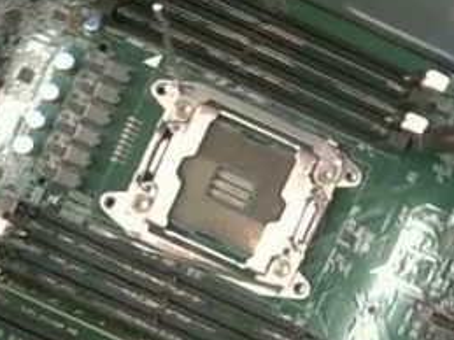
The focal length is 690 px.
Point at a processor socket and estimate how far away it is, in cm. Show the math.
Position in the image: (234, 186)
Endpoints: (146, 150), (317, 228)
Apparent size = √((317 − 146)² + (228 − 150)²) = 188 px
True size ≈ 8.4 cm
Distance from the camera = focal length × true size / apparent size = 690 × 8.4 / 188 = 30.8 cm
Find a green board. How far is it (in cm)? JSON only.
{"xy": [419, 277], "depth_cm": 31.5}
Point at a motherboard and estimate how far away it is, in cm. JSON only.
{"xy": [158, 190], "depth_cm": 31.1}
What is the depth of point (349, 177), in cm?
31.5
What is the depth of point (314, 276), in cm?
31.5
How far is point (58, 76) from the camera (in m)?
0.313
